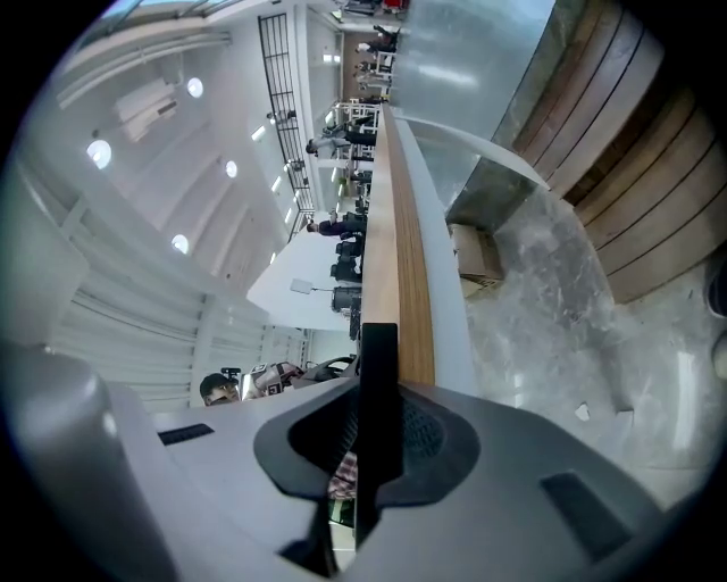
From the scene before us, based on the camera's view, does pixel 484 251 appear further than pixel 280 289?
No

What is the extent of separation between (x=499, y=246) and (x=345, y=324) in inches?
127.42

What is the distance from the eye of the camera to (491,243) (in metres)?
0.912

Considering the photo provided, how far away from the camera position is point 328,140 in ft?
7.153

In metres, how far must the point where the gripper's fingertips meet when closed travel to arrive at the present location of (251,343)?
4.079

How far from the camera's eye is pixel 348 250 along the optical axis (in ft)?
14.067

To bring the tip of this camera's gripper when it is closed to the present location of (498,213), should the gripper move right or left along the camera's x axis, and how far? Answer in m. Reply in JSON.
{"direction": "right", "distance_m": 0.752}

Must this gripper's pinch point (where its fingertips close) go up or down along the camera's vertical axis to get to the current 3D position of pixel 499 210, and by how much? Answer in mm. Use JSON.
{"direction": "up", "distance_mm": 516}

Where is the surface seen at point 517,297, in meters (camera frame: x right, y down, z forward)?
(0.790, 0.022, 0.739)

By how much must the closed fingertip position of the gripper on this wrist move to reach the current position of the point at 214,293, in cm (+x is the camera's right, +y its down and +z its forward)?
(-213.5, -4.1, 182.6)

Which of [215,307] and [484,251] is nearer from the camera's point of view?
[484,251]

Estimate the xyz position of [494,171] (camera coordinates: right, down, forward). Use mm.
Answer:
(593, -570, 593)

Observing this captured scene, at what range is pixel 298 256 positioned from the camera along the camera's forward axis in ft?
13.997

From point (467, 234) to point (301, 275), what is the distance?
382.3 centimetres

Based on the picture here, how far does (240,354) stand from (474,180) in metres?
4.037

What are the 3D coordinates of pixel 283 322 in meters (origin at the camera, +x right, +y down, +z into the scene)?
(-1.850, 0.644, 3.531)

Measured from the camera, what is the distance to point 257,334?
134.62 inches

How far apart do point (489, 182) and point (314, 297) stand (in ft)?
12.222

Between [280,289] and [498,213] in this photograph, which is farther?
[280,289]

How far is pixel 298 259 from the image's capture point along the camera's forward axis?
422.3cm

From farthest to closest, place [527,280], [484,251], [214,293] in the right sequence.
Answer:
1. [214,293]
2. [484,251]
3. [527,280]

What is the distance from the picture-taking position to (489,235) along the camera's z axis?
933 mm

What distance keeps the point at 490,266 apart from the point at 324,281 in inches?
142.95

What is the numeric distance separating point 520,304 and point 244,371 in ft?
13.732

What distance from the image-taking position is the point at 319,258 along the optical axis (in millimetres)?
4304

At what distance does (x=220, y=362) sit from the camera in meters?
2.230

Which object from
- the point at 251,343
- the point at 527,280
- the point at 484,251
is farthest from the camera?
the point at 251,343
